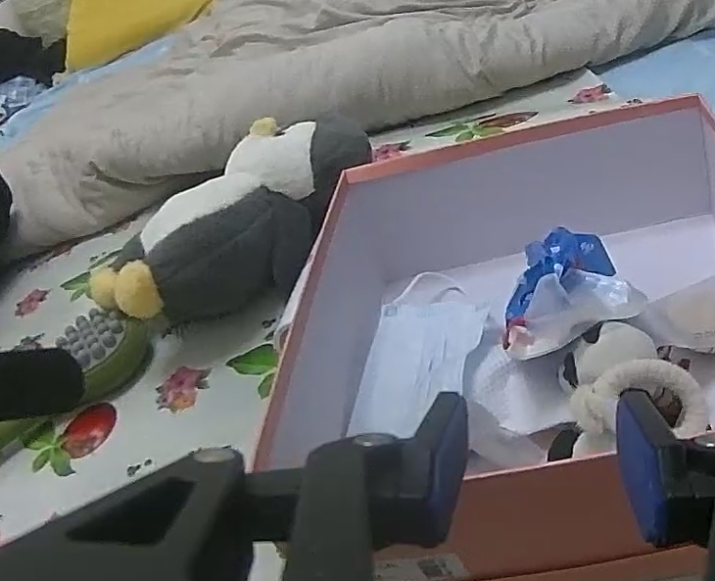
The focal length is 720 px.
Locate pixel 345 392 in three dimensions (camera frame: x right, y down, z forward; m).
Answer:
(-0.010, 0.072, 0.518)

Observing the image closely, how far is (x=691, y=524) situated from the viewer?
3.39 inches

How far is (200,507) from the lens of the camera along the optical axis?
0.269ft

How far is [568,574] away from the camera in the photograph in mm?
349

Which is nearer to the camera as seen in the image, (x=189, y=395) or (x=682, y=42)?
(x=189, y=395)

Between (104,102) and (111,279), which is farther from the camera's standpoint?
(104,102)

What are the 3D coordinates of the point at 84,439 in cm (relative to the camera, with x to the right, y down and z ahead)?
(-26.1, 13.9, 64.2)

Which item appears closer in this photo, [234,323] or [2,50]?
[234,323]

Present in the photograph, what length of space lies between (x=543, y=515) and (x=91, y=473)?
0.43 m

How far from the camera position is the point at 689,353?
429mm

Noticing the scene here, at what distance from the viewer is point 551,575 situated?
352 millimetres

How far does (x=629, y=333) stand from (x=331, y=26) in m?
0.85

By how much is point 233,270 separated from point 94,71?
1.39 meters

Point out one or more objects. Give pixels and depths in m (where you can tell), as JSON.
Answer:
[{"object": "rumpled grey duvet", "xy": [489, 13]}, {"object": "yellow pillow", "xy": [156, 3], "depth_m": 1.808}]

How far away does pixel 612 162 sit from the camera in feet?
1.83

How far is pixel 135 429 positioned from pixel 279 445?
0.913 ft

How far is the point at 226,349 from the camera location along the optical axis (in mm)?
675

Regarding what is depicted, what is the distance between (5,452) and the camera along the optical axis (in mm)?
670
